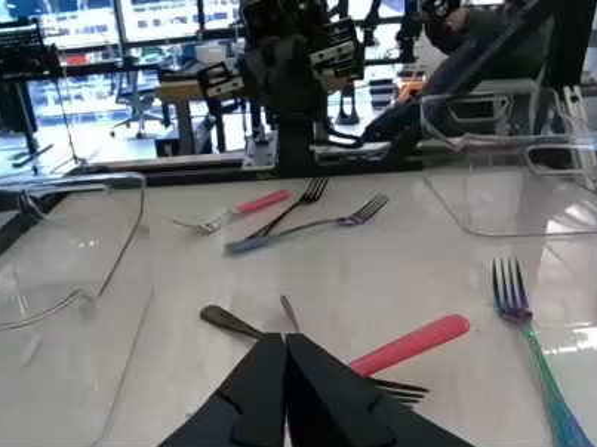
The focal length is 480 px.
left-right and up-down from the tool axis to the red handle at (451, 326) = right by 14.0 cm and down by 9.7 cm
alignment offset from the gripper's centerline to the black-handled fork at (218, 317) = left by 2.7 cm and down by 12.3 cm
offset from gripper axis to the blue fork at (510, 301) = right by 25.0 cm and down by 12.8 cm
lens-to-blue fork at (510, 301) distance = 45.6 cm
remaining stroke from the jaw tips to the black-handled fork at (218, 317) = 27.8 cm
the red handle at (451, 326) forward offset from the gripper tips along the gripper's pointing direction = 20.8 cm
